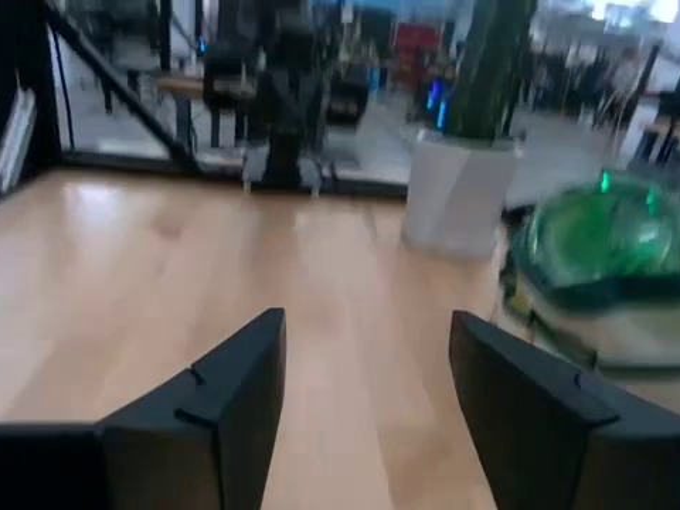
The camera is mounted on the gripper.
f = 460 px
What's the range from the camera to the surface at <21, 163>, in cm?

Around 62.0 cm.

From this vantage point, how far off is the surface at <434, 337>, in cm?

It's roughly 42.0 cm from the lens.

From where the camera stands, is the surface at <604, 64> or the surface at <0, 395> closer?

The surface at <0, 395> is the nearer one.

